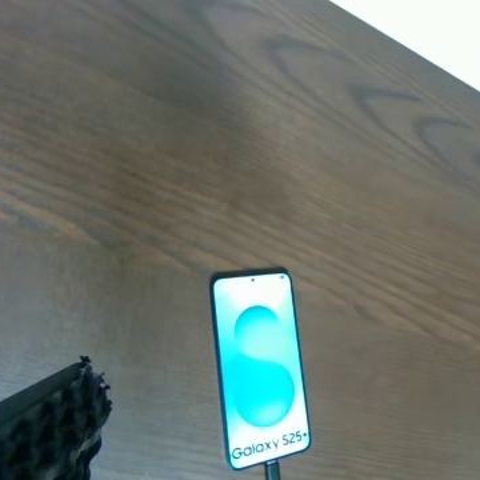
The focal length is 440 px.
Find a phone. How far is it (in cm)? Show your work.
Location: (256, 334)
Edges: (218, 372), (301, 362)
Span in the image = √((301 − 218)² + (372 − 362)²) = 84 px
True span ≈ 7.4 cm
Depth = focal length × true span ÷ span in the image = 440 × 7.4 ÷ 84 = 38.8 cm
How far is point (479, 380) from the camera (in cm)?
49.3
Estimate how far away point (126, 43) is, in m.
0.380
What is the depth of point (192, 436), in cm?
34.2
